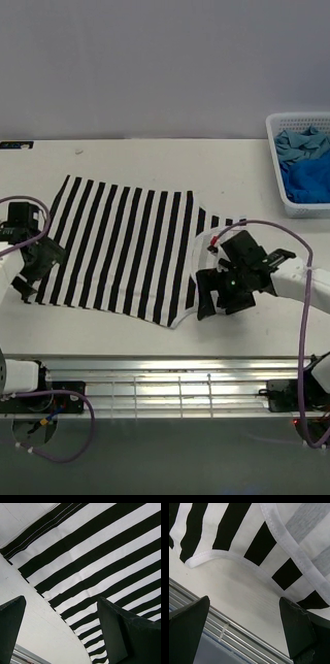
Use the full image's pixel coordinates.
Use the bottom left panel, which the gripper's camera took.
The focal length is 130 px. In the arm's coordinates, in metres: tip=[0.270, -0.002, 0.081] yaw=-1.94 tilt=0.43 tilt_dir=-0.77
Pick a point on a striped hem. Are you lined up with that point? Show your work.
Striped hem: pixel (94, 553)
Going straight down, the gripper lands at: (54, 575)
Offset right in the picture ≈ 0.061 m
Offset up in the picture ≈ 0.032 m
Picture right, in the arm's axes = (cos(yaw), sin(yaw)) = (cos(-1.94), sin(-1.94)) = (-0.361, -0.933)
Picture up, in the arm's axes = (-sin(yaw), cos(yaw)) = (0.933, -0.361)
Move = offset right * picture right + offset up * picture up = 0.061 * (-0.361, -0.933) + 0.032 * (0.933, -0.361) = (0.008, -0.068) m
Goal = tip + move = (0.270, -0.002) + (0.008, -0.068) = (0.278, -0.070) m
Distance to move = sqrt(0.008^2 + (-0.068)^2) = 0.068 m
Lined up (within 0.02 m)? 0.068 >= 0.02, so no
